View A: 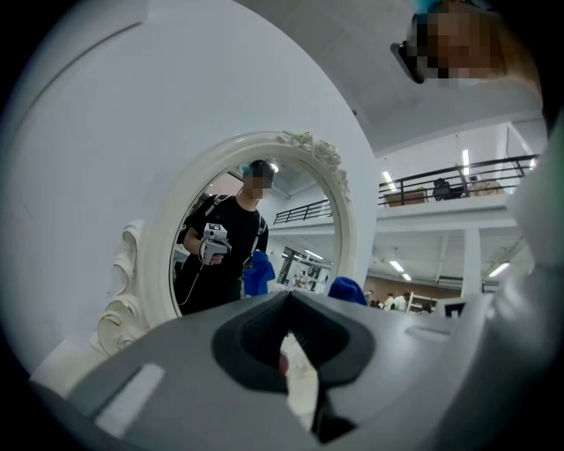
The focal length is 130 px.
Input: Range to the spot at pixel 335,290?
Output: Approximately 159 mm
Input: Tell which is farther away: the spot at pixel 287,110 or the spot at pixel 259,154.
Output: The spot at pixel 287,110
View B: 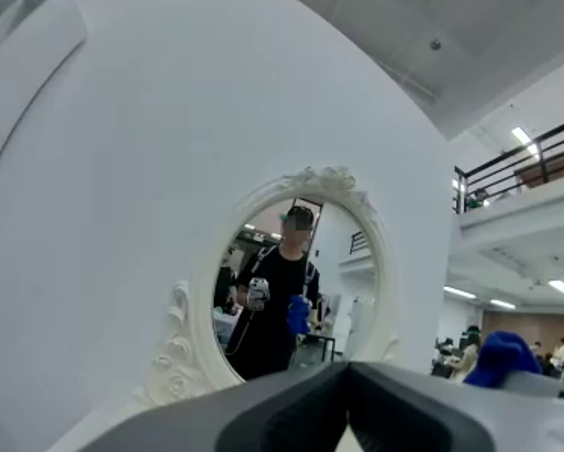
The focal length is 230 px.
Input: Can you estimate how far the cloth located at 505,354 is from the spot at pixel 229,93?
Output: Approximately 860 mm
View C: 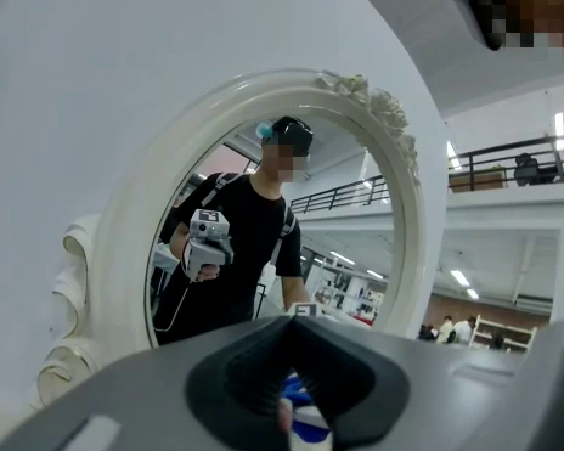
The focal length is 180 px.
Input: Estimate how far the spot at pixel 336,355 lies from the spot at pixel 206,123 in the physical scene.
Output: Approximately 221 mm
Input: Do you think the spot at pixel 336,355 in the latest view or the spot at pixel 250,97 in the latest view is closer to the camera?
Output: The spot at pixel 336,355 in the latest view
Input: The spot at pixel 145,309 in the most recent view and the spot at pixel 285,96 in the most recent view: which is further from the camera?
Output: The spot at pixel 285,96 in the most recent view
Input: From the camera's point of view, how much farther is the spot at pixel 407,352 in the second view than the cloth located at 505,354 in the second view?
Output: Approximately 459 mm
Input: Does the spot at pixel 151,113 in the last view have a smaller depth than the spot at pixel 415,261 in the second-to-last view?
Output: Yep
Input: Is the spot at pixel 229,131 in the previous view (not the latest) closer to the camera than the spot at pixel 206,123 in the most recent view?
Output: Nope
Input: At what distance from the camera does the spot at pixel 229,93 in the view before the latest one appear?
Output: Approximately 699 mm
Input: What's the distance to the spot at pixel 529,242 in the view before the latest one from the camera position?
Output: Approximately 1778 mm
